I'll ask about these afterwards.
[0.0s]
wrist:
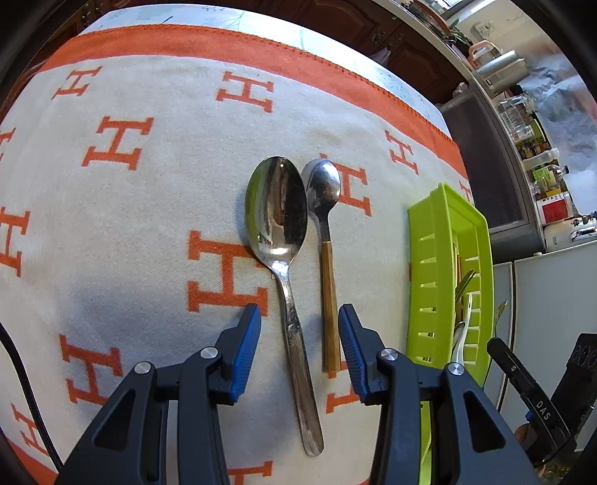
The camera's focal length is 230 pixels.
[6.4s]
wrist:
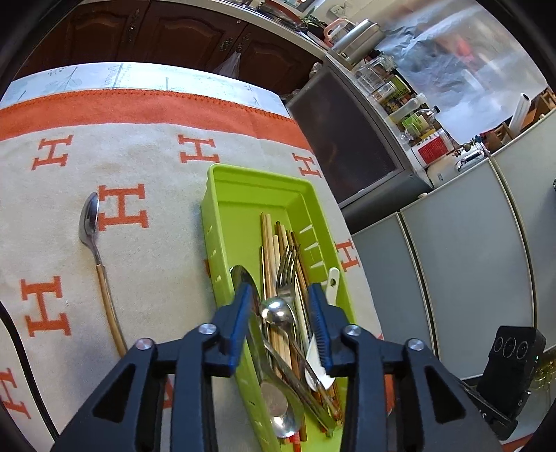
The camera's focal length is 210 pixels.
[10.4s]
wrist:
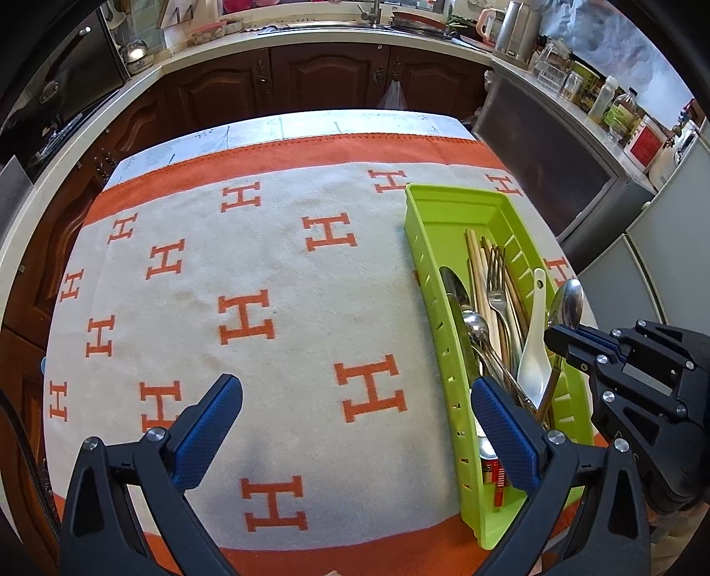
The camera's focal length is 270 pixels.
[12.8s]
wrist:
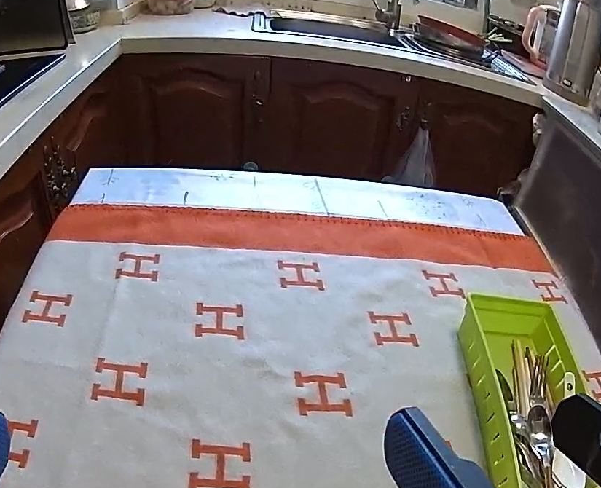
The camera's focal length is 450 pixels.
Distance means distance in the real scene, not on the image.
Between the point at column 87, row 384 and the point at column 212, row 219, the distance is 26.3 cm.
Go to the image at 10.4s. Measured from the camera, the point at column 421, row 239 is 21.0 cm away.
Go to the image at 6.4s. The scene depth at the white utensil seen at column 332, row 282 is 19.6 cm.
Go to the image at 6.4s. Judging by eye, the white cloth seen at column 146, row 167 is 17.1 cm from the camera.
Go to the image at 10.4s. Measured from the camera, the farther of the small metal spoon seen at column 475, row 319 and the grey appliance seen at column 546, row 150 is the grey appliance.
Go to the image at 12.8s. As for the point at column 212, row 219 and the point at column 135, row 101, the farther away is the point at column 135, row 101.
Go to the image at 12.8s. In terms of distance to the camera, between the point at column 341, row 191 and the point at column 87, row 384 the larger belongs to the point at column 341, row 191.
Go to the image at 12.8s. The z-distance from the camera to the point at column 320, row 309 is 45.0 cm.
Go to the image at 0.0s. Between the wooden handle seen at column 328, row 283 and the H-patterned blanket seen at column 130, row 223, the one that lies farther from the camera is the wooden handle.
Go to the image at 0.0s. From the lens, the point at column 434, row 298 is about 15.6 cm away.
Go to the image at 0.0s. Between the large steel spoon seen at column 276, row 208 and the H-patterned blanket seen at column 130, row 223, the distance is 8.5 cm.
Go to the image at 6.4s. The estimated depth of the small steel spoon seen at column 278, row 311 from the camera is 17.4 cm.
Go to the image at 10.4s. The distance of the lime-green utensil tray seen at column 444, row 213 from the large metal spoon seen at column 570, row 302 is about 16.0 cm.
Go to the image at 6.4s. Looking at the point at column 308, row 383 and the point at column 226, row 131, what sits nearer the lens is the point at column 308, row 383.
